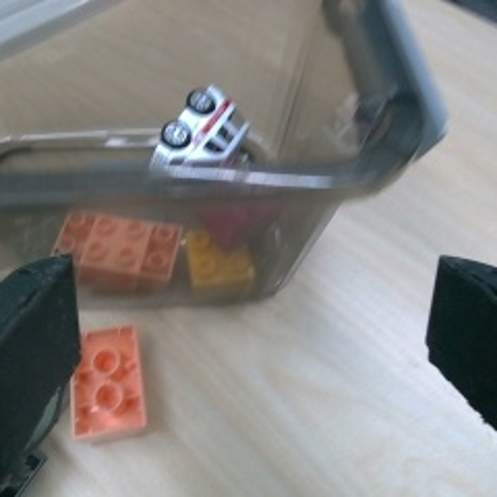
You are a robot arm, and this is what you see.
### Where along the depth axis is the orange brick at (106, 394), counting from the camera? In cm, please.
20.4 cm

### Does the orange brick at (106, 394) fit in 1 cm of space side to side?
no

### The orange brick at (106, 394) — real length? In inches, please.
1.9 in

